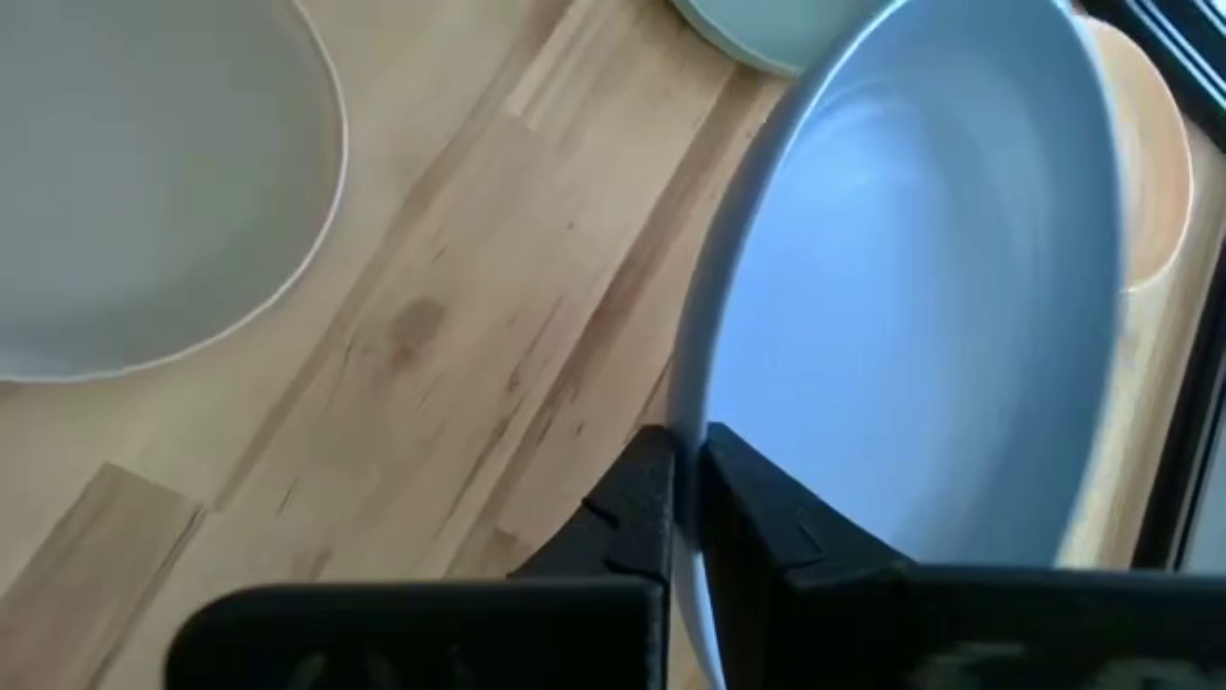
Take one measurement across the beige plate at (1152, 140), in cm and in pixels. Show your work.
Actual span ~ 16.4 cm
Edges: (1129, 39), (1166, 264)
Span in pixels = sqrt((1166 - 1129)**2 + (264 - 39)**2) = 228 px
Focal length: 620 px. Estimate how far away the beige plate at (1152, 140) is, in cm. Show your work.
Depth = focal length * actual span / span in pixels = 620 * 16.4 / 228 = 44.6 cm
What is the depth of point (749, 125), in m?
0.340
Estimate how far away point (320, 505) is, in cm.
25.3
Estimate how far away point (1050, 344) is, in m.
0.196
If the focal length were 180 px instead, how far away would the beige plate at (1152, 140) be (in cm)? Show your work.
Depth = focal length * actual span / span in pixels = 180 * 16.4 / 228 = 12.9 cm
